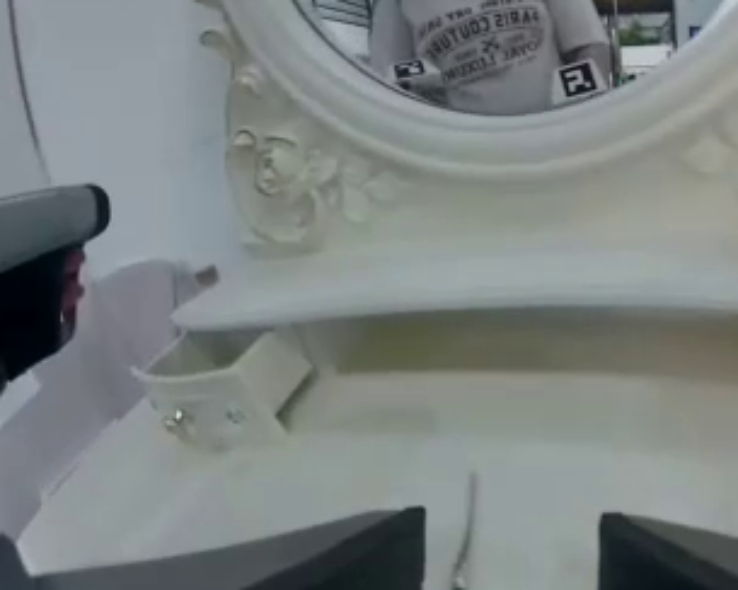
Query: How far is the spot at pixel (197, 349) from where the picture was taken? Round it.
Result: 40 cm
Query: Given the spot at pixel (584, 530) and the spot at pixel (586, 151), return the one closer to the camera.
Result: The spot at pixel (584, 530)
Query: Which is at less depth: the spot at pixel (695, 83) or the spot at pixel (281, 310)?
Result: The spot at pixel (695, 83)
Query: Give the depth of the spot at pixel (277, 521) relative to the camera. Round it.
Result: 23 cm
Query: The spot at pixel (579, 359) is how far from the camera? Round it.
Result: 25 cm
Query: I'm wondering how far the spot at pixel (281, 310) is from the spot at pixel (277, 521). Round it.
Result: 15 cm
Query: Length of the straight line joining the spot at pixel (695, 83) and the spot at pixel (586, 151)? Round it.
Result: 9 cm
